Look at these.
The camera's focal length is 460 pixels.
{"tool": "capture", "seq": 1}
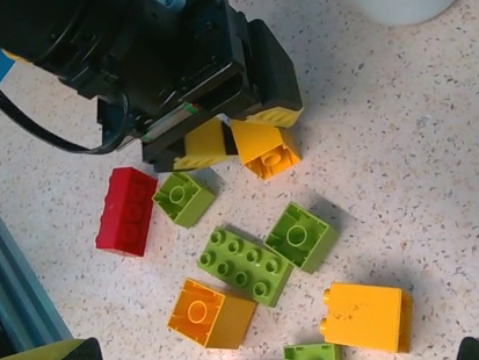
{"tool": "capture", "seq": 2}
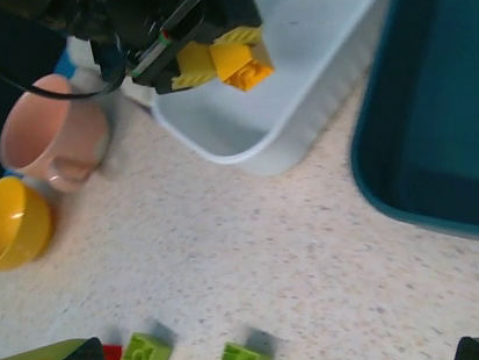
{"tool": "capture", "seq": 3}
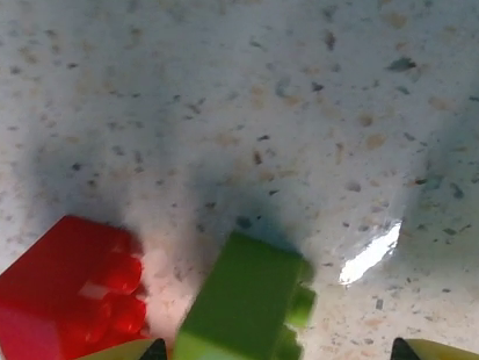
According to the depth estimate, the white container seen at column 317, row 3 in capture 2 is 0.442 metres from the camera.
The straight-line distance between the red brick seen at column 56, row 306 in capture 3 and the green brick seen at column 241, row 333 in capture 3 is 0.042 metres.
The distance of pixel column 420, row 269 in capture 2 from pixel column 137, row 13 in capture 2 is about 0.241 metres.
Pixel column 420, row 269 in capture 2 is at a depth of 0.300 metres.
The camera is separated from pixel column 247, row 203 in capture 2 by 0.405 metres.
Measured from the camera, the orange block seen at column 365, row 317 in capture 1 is 0.226 metres away.
